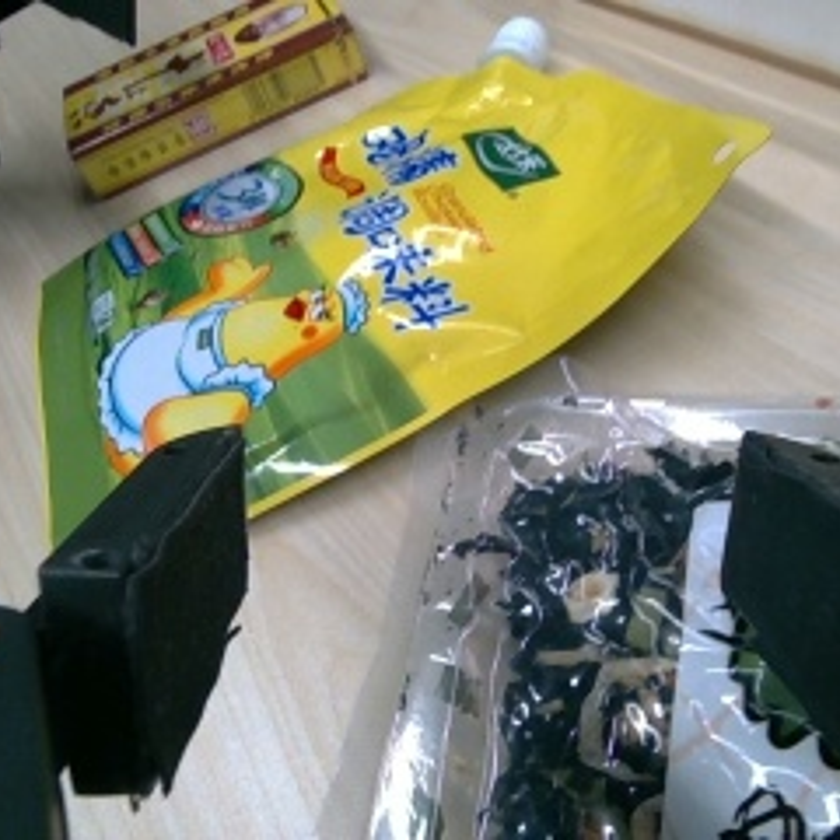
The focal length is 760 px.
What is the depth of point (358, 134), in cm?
26.3
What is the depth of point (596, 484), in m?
0.163
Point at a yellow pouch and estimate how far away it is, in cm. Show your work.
Position in the image: (372, 264)
Edges: (42, 447), (702, 108)
Size in the image = sqrt((702 - 42)**2 + (447 - 108)**2) = 742 px
Real size ~ 20.0 cm
Depth = focal length * real size / size in the image = 760 * 20.0 / 742 = 20.5 cm
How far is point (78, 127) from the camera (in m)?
0.303
